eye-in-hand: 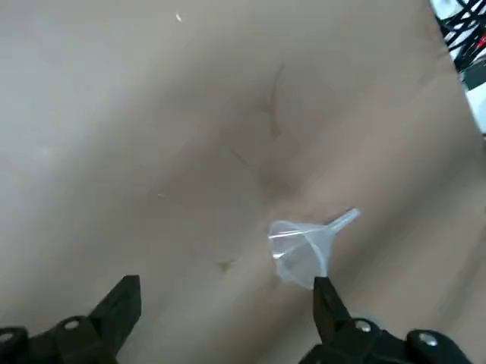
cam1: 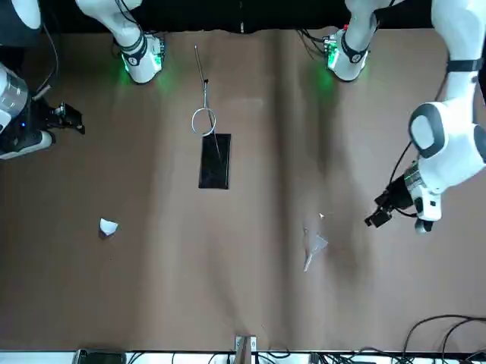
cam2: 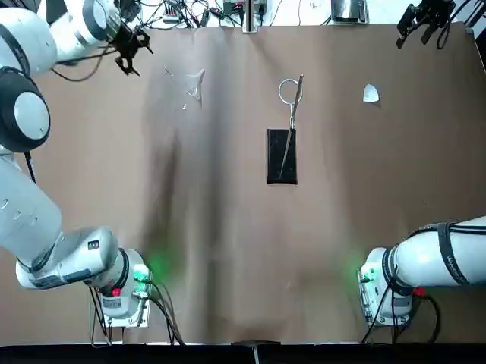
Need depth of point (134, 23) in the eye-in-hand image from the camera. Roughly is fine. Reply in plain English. Looking through the camera, point (134, 23) in the eye-in-hand image is about 26cm away.
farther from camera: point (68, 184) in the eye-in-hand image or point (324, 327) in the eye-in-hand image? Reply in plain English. Between point (324, 327) in the eye-in-hand image and point (68, 184) in the eye-in-hand image, the one that lies farther from the camera is point (68, 184) in the eye-in-hand image.
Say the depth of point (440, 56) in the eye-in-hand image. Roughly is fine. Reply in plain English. From the lens, point (440, 56) in the eye-in-hand image is about 38cm away.
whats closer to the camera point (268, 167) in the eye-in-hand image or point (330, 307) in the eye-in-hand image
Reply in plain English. When point (268, 167) in the eye-in-hand image and point (330, 307) in the eye-in-hand image are compared by distance to the camera, the closer is point (330, 307) in the eye-in-hand image.
